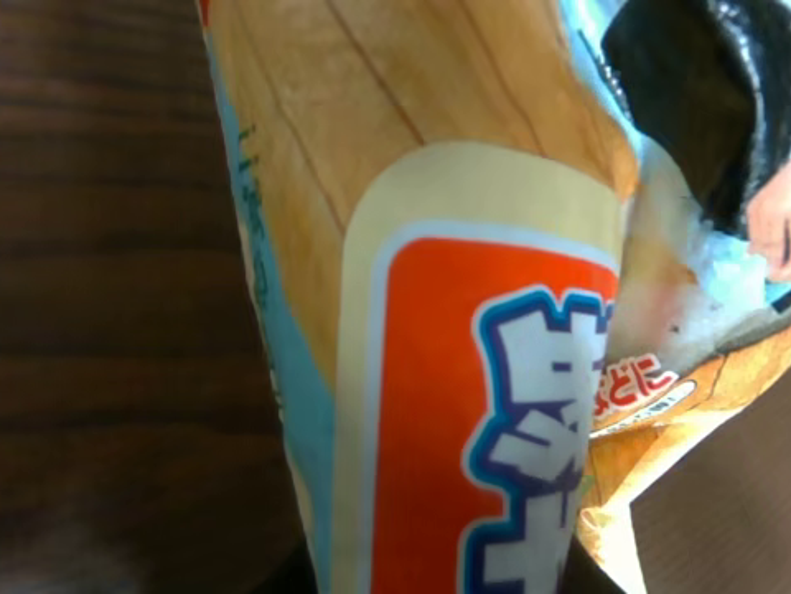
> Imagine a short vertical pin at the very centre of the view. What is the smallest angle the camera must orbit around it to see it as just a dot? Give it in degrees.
32
